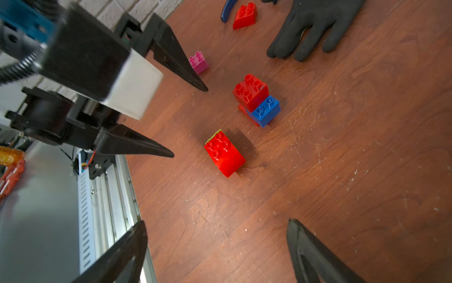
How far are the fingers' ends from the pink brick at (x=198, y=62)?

11 inches

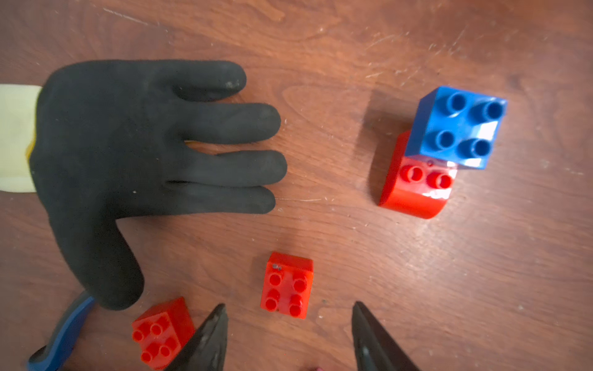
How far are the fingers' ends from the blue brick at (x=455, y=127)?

4 inches

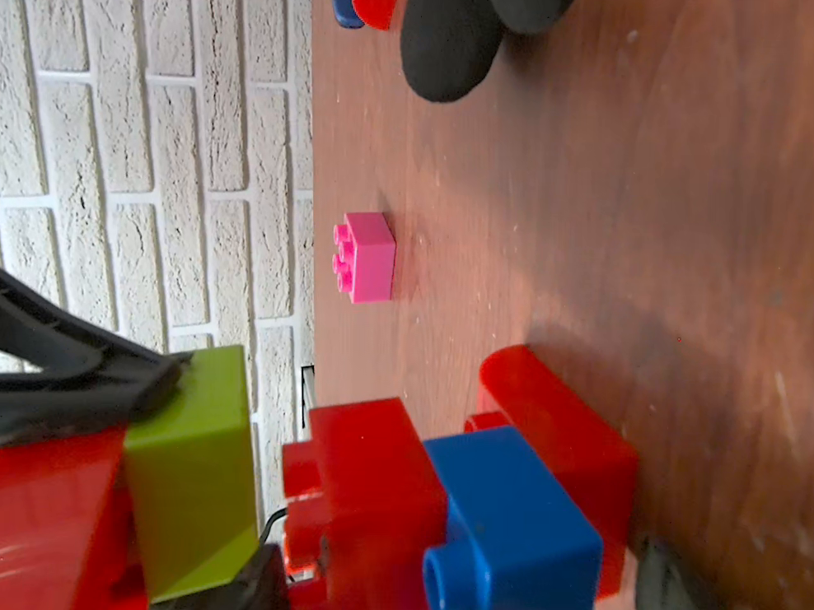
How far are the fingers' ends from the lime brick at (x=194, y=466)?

2 inches

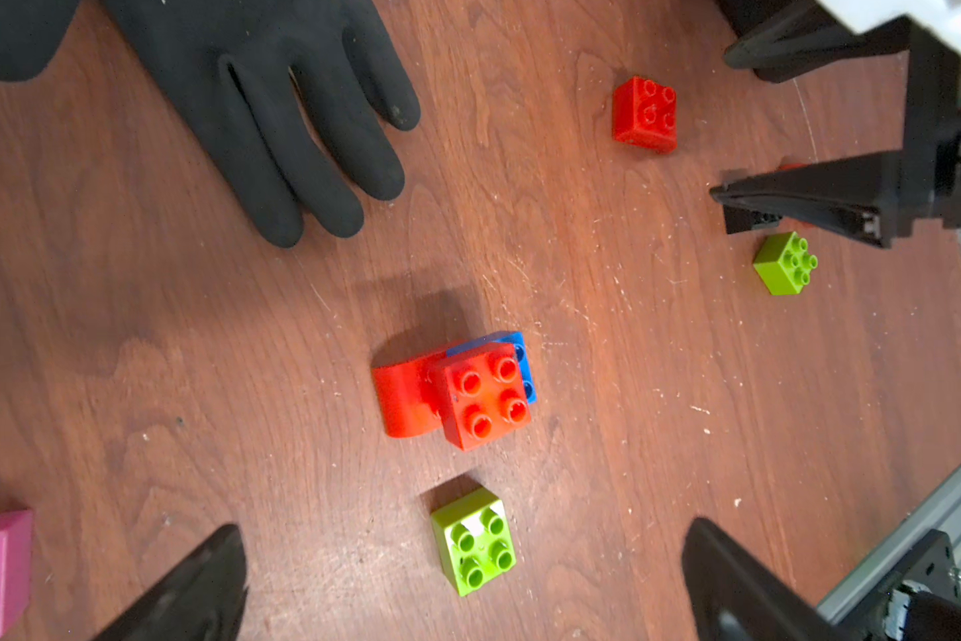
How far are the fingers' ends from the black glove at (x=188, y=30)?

8 inches

